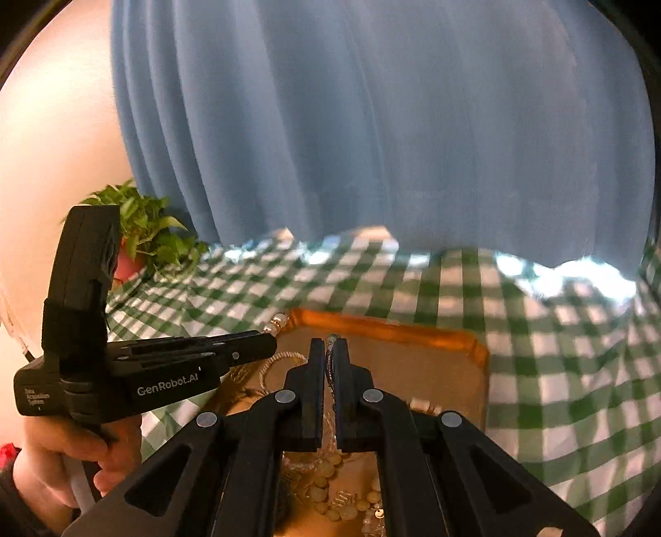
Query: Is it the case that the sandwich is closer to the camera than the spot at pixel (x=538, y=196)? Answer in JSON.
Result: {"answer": null}
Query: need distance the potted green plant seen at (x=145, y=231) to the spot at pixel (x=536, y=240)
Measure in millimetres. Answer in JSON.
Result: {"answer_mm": 753}
